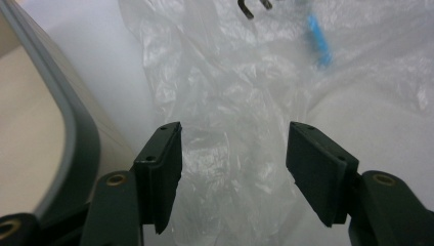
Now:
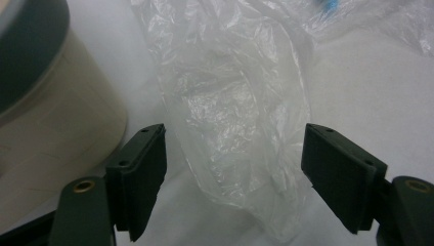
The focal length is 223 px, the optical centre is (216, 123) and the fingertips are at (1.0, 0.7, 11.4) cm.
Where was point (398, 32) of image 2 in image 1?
[394, 86]
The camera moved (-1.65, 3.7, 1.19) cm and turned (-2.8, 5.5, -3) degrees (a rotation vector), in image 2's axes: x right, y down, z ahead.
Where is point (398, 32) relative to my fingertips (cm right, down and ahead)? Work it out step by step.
Same point in image 1: (394, 86)
Lens distortion: small
Without the rotation = (394, 86) rotated by (2.8, -5.5, 3) degrees = (364, 86)
Parallax in y = 86 − 32 = 54 px
Pixels from centre = 86 − 123 = -37 px
Depth = (focal length × move down − pixels from centre × move ahead) / parallax = (223 × 3.7 − (-37) × 1.19) / 54 = (825.1 − (-44.03)) / 54 = 869.13 / 54 = 16.1 cm
Right of the camera ≈ 13.3 cm
Down from the camera ≈ -6.6 cm
Offset = (right, down, depth) − fingertips = (13.3, -6.6, 16.1) − (1.0, 0.7, 11.4) = (12.3, -7.3, 4.7) cm
Would closing now pinch that exact spot? no
